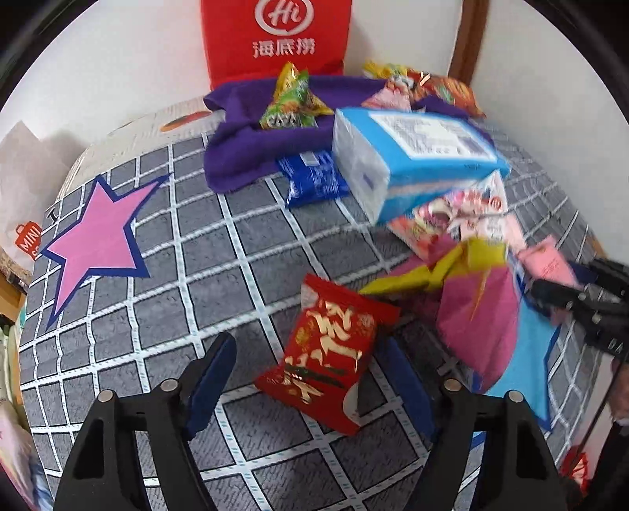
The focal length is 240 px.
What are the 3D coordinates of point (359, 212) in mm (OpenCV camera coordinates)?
(38, -46, 179)

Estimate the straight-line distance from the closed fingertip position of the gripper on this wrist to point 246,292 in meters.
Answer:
0.046

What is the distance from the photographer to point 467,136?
0.165 m

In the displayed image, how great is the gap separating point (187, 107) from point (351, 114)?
326 mm

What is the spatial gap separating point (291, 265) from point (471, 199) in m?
0.148

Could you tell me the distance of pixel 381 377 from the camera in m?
0.117

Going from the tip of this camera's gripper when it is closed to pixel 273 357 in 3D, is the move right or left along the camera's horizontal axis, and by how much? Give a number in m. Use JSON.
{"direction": "left", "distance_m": 0.019}

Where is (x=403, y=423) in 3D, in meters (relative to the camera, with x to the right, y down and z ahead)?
(0.049, 0.079, 0.102)

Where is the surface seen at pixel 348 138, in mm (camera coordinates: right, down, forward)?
(30, -103, 163)

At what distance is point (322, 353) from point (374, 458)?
64mm

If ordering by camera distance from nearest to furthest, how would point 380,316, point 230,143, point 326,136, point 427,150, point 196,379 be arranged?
1. point 196,379
2. point 380,316
3. point 427,150
4. point 230,143
5. point 326,136

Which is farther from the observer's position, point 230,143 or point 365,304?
point 230,143

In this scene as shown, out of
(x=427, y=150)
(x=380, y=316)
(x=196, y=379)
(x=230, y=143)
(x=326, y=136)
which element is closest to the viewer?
(x=196, y=379)

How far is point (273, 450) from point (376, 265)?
0.416 ft

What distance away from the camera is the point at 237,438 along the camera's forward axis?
0.097 m

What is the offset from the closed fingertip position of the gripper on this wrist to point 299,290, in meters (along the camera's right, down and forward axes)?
(-0.006, -0.024, 0.014)

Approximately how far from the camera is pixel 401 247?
16.4 cm

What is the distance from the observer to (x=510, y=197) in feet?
0.714

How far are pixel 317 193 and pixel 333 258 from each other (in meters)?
0.056

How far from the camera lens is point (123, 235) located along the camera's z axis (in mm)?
161

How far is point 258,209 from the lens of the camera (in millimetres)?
176

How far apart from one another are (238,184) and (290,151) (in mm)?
52

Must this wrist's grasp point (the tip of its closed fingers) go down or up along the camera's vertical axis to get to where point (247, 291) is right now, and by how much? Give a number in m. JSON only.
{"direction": "up", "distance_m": 0.024}

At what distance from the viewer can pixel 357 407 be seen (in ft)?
0.355

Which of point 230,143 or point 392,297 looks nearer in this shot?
point 392,297

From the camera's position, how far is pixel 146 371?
4.35 inches

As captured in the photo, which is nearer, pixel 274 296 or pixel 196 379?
pixel 196 379
